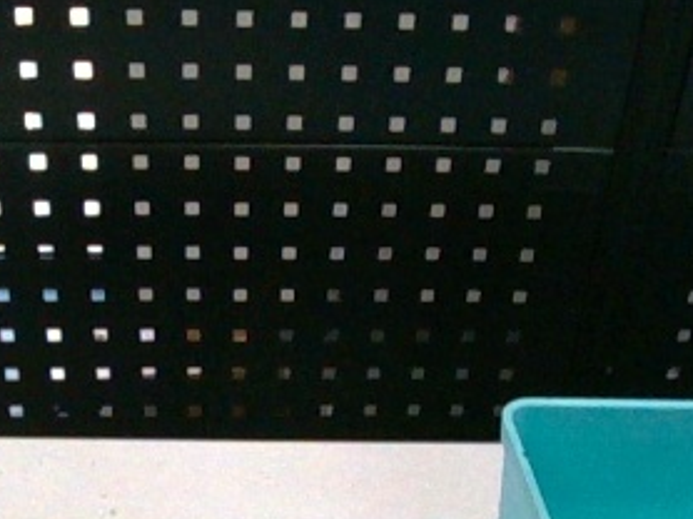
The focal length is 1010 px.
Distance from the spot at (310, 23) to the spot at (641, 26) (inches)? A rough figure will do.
Around 9 inches.
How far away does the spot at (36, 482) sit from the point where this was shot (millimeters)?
It's 502 millimeters away.
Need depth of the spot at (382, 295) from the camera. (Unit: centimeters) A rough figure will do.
Close to 80 centimeters.
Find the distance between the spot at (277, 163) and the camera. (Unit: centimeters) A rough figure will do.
Close to 75 centimeters.
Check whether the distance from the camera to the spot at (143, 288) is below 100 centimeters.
yes
